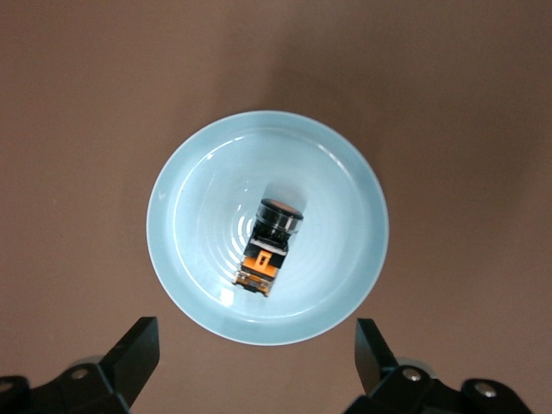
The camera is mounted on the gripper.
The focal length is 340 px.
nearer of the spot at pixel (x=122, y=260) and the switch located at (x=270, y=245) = switch located at (x=270, y=245)
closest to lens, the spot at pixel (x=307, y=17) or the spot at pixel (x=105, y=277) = spot at pixel (x=307, y=17)
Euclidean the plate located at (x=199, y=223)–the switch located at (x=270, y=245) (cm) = 6.6
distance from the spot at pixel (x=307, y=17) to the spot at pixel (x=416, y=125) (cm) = 11.5
